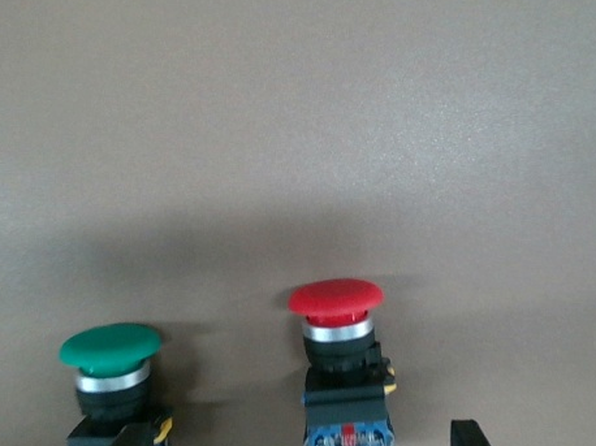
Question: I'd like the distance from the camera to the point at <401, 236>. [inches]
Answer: approximately 8.7 inches

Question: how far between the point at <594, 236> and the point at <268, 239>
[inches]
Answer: approximately 5.7 inches

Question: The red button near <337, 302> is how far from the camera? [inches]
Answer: approximately 7.8 inches

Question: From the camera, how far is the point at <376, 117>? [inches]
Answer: approximately 8.5 inches

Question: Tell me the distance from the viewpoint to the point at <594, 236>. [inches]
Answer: approximately 8.4 inches

